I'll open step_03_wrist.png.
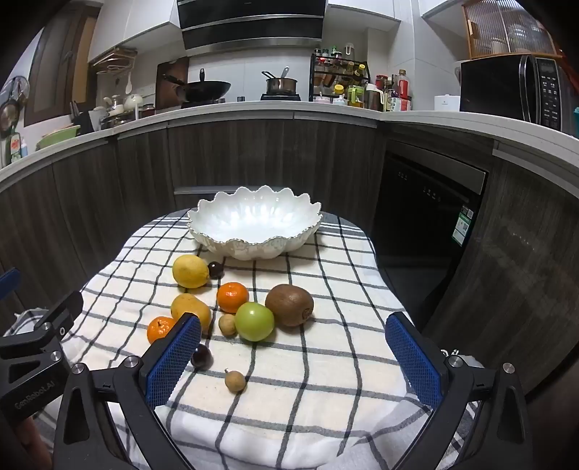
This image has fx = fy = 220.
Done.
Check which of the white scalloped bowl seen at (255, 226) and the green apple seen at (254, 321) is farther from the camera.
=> the white scalloped bowl
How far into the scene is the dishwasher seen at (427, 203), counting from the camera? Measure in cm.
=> roughly 54.5 cm
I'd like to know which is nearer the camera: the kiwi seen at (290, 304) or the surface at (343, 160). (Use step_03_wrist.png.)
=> the kiwi seen at (290, 304)
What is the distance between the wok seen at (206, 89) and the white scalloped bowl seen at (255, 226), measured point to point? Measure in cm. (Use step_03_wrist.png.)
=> roughly 91.8 cm
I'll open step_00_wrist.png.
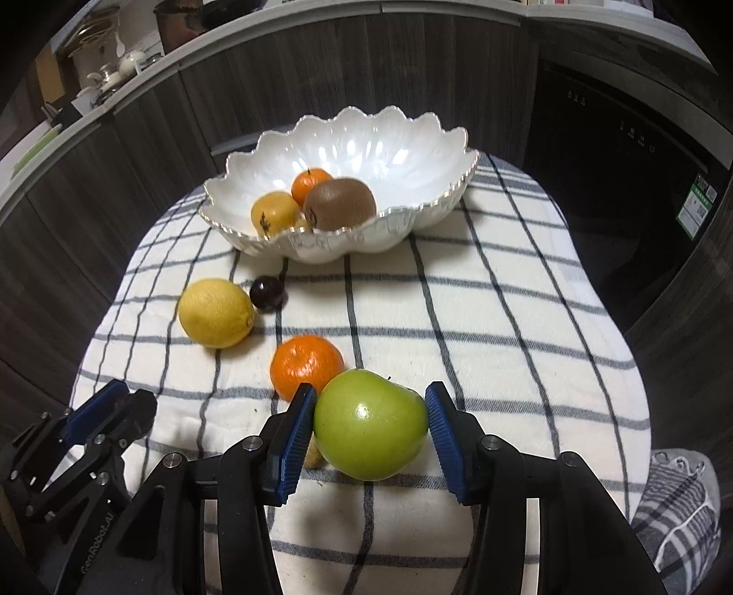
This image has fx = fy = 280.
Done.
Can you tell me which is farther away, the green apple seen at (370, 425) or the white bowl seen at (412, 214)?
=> the white bowl
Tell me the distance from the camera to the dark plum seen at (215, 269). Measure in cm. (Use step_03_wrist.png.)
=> roughly 36.3 cm
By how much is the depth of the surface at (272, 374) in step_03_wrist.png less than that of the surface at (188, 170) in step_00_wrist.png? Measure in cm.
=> 52.7 cm
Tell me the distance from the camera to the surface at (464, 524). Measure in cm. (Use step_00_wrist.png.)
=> roughly 12.3 cm
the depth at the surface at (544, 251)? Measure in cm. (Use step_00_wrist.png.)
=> roughly 23.4 cm
